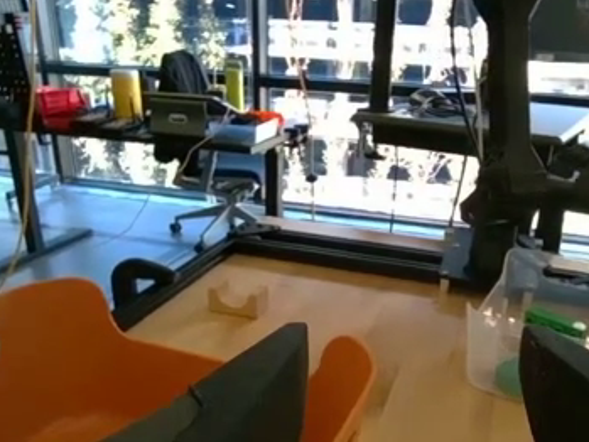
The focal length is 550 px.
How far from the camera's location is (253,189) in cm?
322.3

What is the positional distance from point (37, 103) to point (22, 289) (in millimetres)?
2220

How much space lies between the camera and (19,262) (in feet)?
9.808

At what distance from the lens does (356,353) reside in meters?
0.342

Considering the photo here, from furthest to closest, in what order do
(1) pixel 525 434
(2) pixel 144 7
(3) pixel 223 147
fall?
1. (2) pixel 144 7
2. (3) pixel 223 147
3. (1) pixel 525 434

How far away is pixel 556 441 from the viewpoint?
8.1 cm

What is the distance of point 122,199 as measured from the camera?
405.0 cm

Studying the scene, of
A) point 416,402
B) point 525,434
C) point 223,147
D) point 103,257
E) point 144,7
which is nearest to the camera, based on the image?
point 525,434

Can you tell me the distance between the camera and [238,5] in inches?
135.35

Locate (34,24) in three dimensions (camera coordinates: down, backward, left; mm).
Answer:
(-760, -2315, 998)

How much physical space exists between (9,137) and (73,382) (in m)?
2.698

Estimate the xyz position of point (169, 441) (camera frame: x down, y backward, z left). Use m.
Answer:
(0.025, -0.063, 0.014)

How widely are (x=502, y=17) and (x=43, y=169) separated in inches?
157.12

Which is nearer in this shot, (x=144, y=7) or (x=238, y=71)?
(x=238, y=71)

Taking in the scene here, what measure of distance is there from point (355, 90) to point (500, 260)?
273.4cm

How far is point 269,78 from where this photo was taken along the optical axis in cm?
347.8

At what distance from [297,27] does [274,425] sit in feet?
11.454

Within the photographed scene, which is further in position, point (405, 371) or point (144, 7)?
point (144, 7)

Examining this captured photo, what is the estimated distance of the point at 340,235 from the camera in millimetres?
836

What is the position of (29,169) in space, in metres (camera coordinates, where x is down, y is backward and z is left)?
(-0.236, -2.768, 1.236)

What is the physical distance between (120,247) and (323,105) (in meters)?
1.434

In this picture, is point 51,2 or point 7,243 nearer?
point 7,243

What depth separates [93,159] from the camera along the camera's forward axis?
13.010ft
